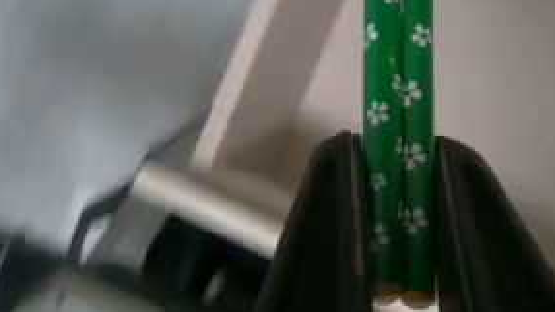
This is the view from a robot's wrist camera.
The camera sees the spot at pixel (123,150) at a depth of 1.138 m.
Going straight from the spot at pixel (6,198) to the spot at pixel (111,124) covers 0.281 m.
Relative to the camera, the spot at pixel (111,124) sits at a depth of 1.145 m.
